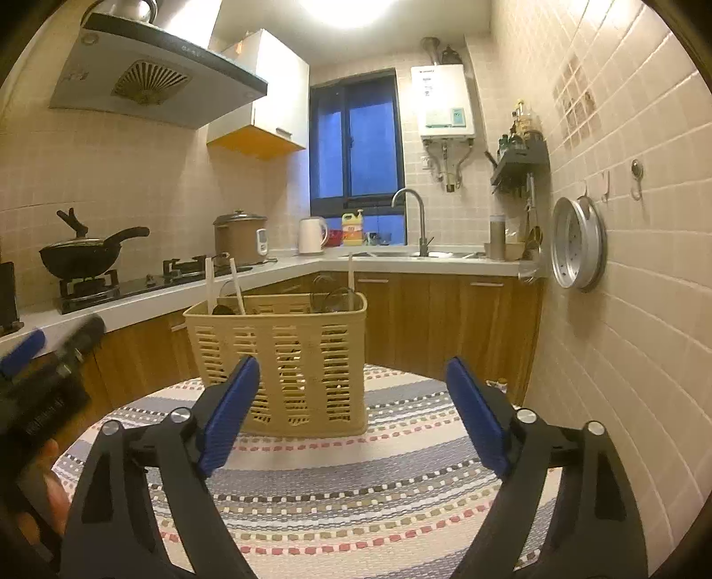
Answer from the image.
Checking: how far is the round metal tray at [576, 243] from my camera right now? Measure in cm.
62.8
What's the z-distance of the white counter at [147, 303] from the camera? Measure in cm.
50.9
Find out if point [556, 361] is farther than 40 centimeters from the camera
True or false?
True
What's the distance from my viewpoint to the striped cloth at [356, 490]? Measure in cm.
19.8
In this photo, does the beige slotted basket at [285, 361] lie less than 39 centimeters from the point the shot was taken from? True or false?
True
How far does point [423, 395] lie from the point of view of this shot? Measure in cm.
33.9
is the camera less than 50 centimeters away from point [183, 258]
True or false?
False
